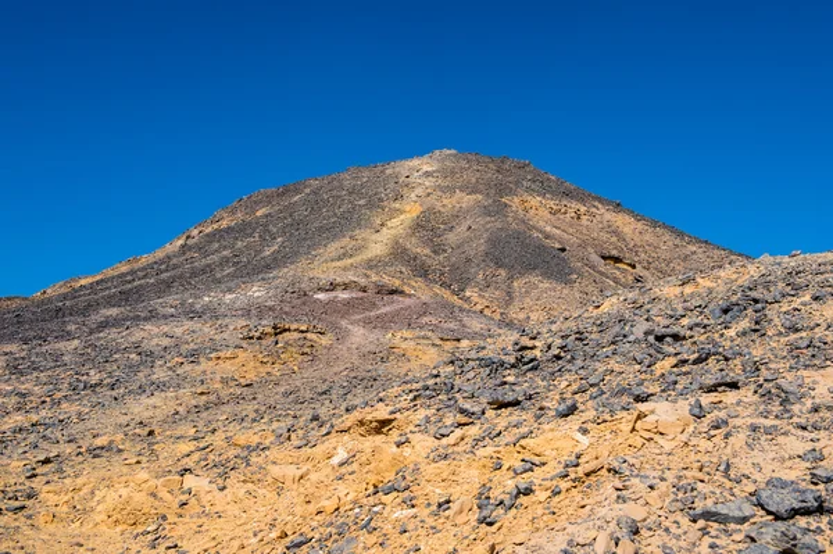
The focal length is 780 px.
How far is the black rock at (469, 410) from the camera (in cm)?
938.3
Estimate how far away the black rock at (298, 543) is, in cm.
827.7
